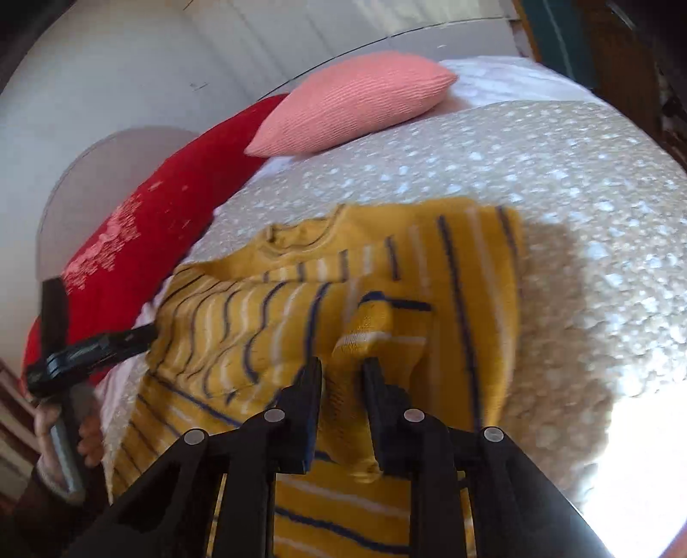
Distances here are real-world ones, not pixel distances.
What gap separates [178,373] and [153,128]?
1.752 meters

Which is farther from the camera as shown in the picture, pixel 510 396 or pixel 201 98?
pixel 201 98

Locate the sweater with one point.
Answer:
[266, 309]

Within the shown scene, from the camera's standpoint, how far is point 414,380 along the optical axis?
0.115 metres

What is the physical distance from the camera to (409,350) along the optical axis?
0.384 feet

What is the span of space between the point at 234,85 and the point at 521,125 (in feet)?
7.709

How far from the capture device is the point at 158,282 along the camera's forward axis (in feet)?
1.632

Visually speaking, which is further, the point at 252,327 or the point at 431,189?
the point at 431,189

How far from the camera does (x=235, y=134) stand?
0.642 meters

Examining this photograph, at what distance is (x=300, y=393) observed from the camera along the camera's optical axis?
89 mm

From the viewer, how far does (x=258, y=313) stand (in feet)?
0.686

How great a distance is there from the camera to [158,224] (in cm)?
46.4

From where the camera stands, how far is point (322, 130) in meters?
0.389

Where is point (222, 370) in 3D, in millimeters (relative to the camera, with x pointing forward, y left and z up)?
(197, 97, -62)

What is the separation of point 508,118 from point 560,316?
32.5 centimetres

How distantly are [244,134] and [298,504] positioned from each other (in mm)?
861

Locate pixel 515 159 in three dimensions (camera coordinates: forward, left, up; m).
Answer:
(0.207, -0.188, 0.144)

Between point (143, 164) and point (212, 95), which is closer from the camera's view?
point (143, 164)
